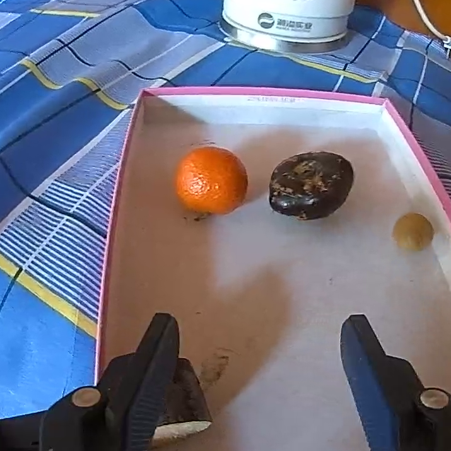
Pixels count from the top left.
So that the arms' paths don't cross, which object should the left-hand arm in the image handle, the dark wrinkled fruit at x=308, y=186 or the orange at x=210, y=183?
the orange
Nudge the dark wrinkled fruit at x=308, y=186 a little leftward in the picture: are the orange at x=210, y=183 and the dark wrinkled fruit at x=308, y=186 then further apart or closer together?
closer together
